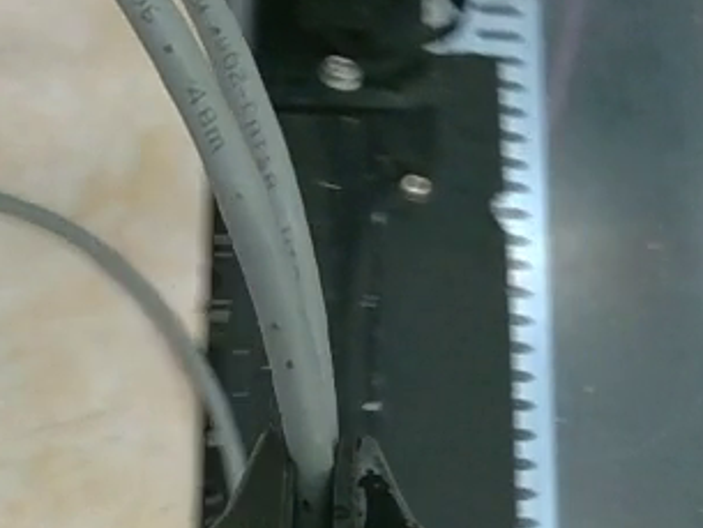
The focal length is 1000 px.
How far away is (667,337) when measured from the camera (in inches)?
15.45

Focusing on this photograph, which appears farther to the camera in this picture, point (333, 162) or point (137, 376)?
point (333, 162)

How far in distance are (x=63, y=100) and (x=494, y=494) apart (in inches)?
8.77

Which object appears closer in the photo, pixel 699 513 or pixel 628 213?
pixel 699 513

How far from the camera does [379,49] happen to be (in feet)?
1.298

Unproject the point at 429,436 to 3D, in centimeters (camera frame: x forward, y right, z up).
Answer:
(36.8, 2.9, -6.4)

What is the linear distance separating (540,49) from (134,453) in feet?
0.750

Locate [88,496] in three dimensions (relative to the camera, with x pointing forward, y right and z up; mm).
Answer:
(351, -95, -84)

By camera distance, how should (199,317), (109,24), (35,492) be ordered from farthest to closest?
(109,24) > (199,317) > (35,492)

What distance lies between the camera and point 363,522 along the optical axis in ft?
0.347

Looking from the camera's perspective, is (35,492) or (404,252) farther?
(404,252)

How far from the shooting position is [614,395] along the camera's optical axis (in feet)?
1.258

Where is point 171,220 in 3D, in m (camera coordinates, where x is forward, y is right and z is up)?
(0.381, -0.069, 0.016)

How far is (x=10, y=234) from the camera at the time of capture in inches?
14.62

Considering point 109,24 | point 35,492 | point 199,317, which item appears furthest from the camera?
point 109,24

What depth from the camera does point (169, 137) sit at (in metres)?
0.390

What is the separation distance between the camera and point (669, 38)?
427mm

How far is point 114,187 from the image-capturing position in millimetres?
381

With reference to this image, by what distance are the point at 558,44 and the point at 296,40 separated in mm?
110

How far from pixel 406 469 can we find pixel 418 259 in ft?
0.263

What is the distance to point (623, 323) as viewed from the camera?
0.391 m

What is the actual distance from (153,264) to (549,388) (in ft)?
0.518

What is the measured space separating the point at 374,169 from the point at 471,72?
0.191ft
